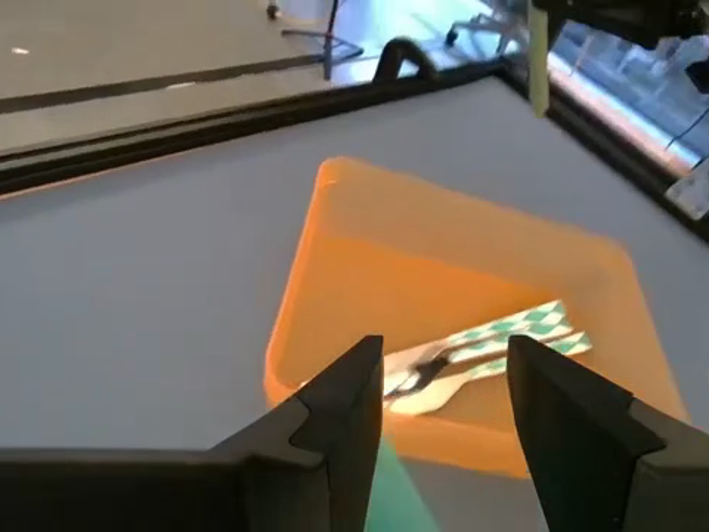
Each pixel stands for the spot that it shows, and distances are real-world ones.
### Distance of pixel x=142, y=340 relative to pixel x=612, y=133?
61.9 centimetres

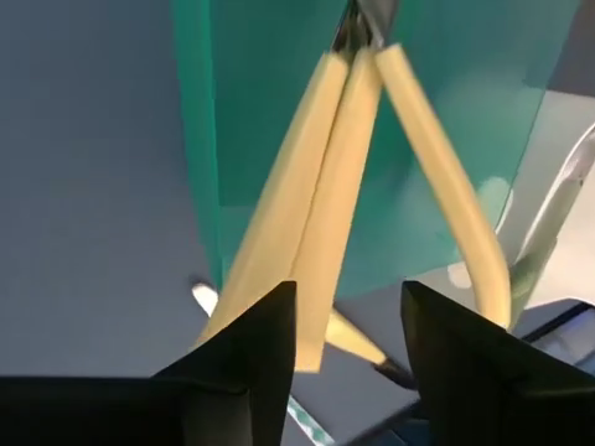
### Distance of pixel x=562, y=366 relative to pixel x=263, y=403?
4.8 centimetres

